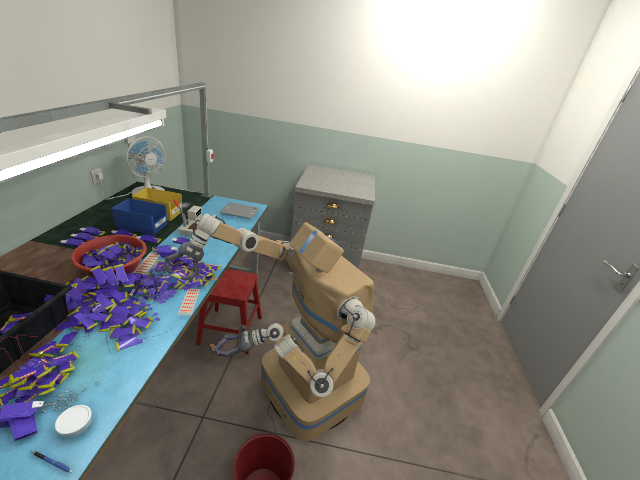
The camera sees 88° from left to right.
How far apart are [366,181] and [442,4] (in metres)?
1.319

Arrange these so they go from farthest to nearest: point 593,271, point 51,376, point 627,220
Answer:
1. point 593,271
2. point 627,220
3. point 51,376

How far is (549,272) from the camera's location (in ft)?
7.480

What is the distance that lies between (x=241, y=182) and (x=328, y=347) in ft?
6.669

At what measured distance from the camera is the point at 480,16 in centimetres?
229.8

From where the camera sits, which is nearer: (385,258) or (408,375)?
(408,375)

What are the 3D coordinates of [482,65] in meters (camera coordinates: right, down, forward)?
(1.191, -1.279, 2.436)

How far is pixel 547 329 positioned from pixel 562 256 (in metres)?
0.490

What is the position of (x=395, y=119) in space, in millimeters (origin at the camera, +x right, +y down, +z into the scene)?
(613, -979, 2700)

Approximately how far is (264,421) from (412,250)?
2.085 metres

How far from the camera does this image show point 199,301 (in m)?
1.477

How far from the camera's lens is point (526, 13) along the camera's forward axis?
88.78 inches

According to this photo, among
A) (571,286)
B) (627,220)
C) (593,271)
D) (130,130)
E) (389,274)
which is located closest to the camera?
(130,130)

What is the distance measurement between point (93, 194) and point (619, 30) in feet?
11.195

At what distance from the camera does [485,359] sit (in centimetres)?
242.1

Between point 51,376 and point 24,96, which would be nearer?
point 51,376

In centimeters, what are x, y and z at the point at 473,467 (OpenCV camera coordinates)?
(81.2, 120.3, 175.8)

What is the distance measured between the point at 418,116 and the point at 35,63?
2.405 meters

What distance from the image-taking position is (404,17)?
2.361 metres

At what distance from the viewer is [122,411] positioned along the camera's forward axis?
102.5cm

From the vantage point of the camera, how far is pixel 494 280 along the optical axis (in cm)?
302.6

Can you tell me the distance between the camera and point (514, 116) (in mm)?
2568

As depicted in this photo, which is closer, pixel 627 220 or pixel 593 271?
pixel 627 220
